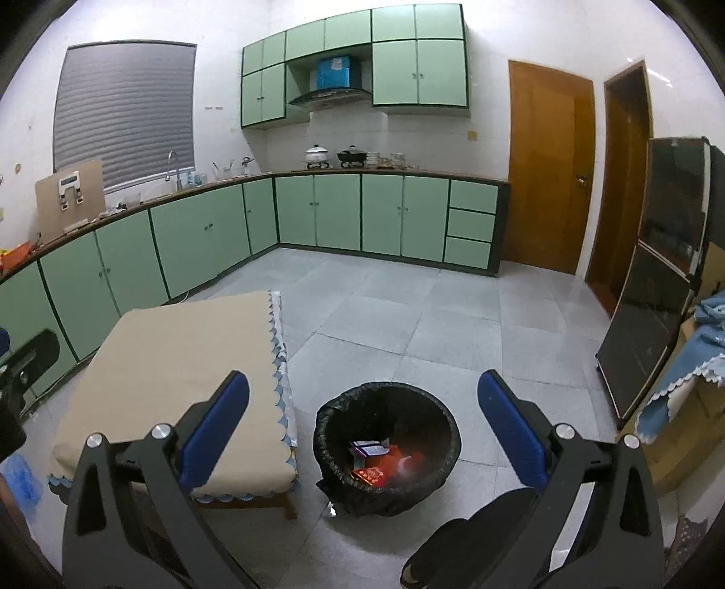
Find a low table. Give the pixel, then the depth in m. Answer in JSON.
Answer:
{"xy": [181, 363], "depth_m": 0.489}

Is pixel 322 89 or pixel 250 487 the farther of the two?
pixel 322 89

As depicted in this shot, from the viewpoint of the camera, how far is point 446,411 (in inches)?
25.24

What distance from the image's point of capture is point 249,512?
596 mm

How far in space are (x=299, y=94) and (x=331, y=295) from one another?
2.15 metres

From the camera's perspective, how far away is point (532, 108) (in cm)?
170.4

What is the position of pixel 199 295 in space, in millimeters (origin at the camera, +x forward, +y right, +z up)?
(1859, -1269, 17)

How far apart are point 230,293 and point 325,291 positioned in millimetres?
714

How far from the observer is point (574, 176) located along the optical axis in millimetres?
1821

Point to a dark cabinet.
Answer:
(657, 281)

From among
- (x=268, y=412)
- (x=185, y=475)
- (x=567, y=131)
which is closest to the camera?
(x=185, y=475)

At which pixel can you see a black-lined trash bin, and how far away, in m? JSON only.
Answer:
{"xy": [386, 446], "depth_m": 0.736}

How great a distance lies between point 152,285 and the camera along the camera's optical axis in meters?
1.50

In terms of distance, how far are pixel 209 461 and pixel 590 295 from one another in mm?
2638

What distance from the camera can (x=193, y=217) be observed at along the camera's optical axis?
1.70m

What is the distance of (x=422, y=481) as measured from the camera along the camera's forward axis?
47.3cm

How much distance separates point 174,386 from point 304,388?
0.71 m

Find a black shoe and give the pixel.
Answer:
(471, 548)

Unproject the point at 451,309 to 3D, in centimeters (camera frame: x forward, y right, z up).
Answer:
(166.3, 53.2, -7.3)

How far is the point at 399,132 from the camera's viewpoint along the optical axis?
2.28 m

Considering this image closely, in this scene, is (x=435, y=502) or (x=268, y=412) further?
(x=435, y=502)
